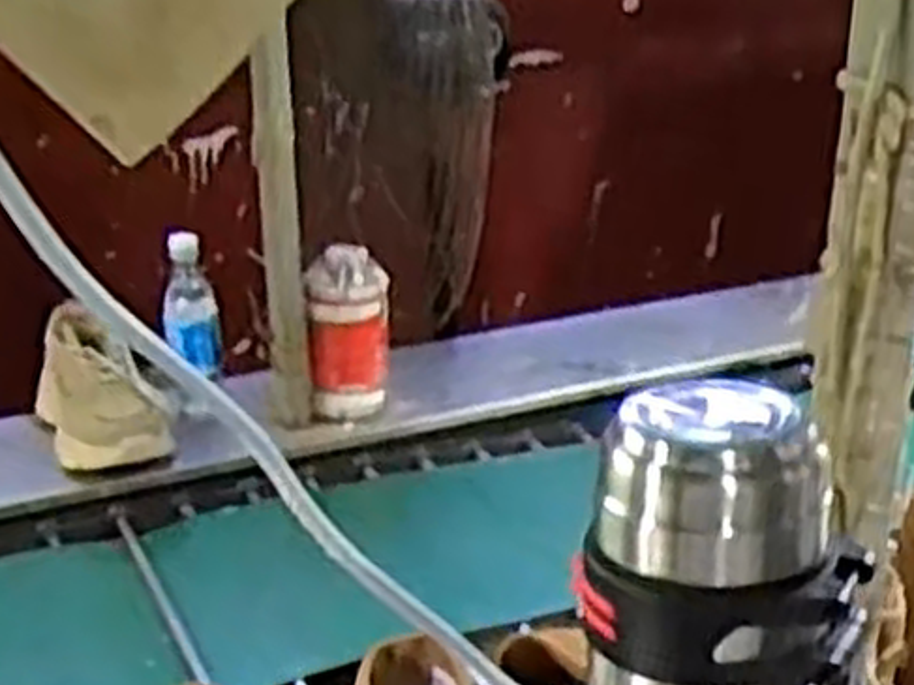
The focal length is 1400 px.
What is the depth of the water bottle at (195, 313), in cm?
155.8
